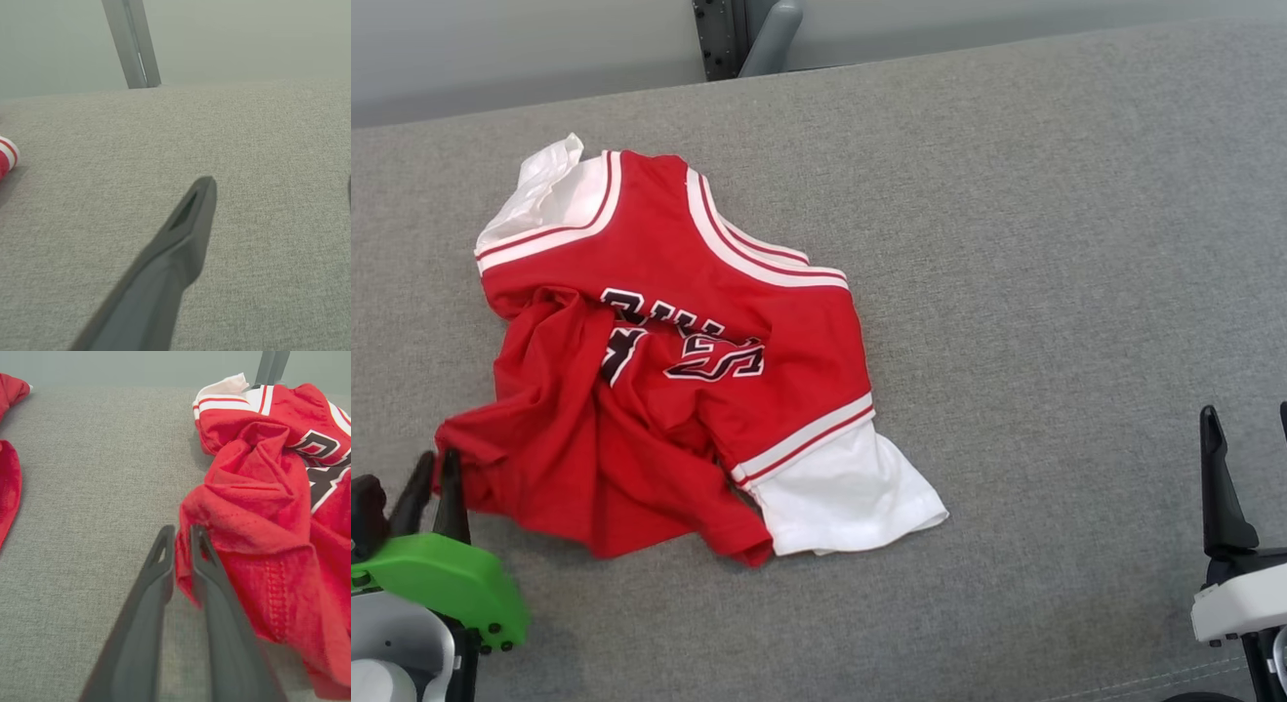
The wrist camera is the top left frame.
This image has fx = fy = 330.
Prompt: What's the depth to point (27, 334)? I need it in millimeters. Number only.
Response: 202

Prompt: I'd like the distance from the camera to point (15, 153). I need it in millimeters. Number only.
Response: 312

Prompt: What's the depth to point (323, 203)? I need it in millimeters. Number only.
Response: 222

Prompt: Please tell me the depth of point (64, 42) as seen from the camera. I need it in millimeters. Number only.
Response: 741

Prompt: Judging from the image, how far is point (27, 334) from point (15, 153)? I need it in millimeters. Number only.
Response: 159

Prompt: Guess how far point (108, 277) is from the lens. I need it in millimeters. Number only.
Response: 216

